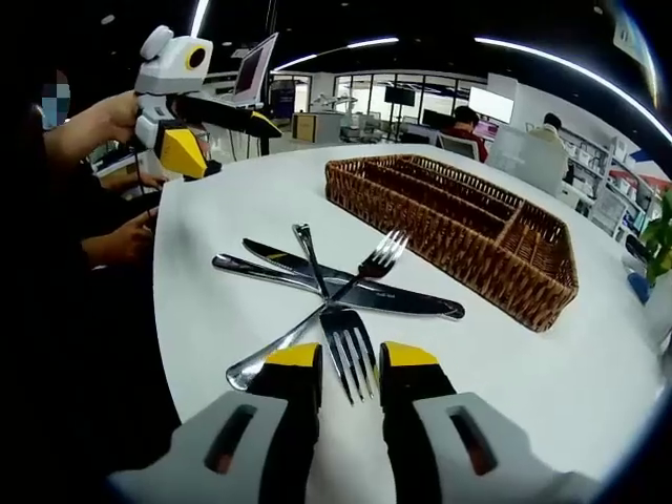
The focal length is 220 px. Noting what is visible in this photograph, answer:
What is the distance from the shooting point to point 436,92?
13.652 ft

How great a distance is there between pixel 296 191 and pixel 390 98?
411.9 centimetres

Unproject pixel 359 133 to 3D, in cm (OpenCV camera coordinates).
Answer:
(28.8, -265.0, 487.9)

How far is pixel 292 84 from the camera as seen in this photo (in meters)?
4.861

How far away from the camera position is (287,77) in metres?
4.783

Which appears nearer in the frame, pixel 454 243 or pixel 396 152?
pixel 454 243

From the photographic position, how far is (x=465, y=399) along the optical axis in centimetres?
5.3

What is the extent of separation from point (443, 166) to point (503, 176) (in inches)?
20.98

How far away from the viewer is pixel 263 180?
1.277 ft

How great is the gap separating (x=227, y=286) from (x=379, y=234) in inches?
6.76

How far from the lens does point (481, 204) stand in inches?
11.90

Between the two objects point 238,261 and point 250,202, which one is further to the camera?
point 250,202

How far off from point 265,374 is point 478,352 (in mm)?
142

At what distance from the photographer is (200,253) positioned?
19.4 centimetres

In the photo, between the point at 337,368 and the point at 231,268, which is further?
the point at 231,268

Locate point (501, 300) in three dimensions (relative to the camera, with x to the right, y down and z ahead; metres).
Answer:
(0.141, 0.052, 0.164)

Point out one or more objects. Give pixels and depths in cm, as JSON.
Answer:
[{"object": "fork", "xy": [347, 351], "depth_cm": 12.6}, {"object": "white table", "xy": [242, 200], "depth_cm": 30.8}, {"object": "wicker cutlery basket", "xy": [462, 236], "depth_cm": 18.2}]

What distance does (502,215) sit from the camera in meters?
0.278
